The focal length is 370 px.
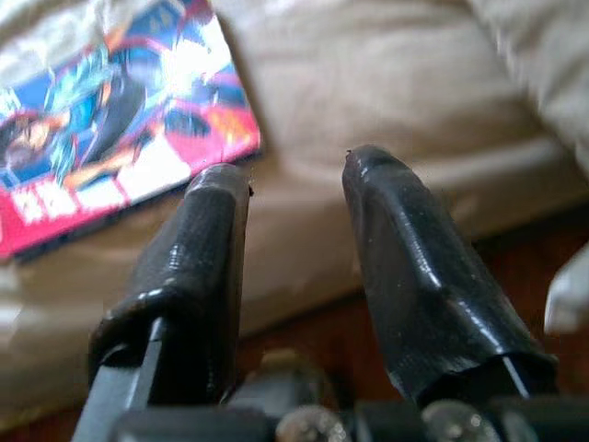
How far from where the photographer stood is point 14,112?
0.320 m

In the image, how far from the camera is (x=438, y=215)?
0.064 metres

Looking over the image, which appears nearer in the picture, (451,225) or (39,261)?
(451,225)

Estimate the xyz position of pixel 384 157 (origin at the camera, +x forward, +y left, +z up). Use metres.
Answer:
(0.083, -0.021, 0.014)

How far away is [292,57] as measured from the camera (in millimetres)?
266

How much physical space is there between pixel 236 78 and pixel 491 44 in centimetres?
17.1

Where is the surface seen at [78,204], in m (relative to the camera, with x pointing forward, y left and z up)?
(0.274, 0.161, 0.009)

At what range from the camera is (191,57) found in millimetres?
289

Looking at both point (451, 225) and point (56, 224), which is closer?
point (451, 225)

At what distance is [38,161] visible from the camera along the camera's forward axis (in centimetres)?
29.6

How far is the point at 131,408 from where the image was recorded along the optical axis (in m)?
0.055

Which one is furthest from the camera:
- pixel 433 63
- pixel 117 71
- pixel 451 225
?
pixel 117 71

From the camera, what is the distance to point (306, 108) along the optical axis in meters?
0.254

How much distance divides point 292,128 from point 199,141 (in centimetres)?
6.8

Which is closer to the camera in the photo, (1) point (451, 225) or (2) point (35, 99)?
(1) point (451, 225)

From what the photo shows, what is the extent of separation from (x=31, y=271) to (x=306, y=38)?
26.8cm

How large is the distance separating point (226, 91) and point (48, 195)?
6.34 inches

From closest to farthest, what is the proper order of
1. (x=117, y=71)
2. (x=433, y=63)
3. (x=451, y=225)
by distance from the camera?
(x=451, y=225) → (x=433, y=63) → (x=117, y=71)

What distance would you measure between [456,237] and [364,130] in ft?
0.628

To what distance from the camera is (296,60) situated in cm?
26.5

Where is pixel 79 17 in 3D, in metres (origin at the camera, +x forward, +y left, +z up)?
(0.339, 0.199, 0.186)

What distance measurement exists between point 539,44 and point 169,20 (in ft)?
0.894

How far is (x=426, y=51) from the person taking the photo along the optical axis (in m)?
0.241
